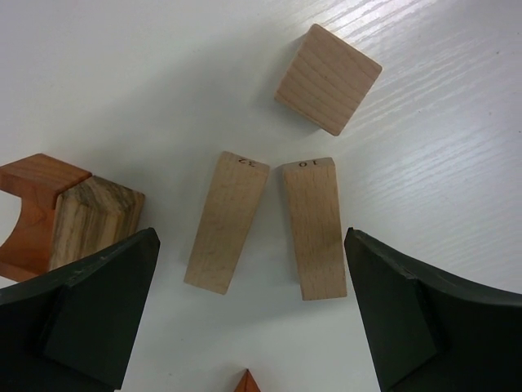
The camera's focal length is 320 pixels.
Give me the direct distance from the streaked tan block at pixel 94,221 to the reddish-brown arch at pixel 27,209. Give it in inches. 2.1
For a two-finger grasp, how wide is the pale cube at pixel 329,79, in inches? 1.2
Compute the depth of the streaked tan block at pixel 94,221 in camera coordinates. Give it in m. 0.146
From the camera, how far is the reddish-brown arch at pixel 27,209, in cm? 16.8
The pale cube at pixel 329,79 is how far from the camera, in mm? 118
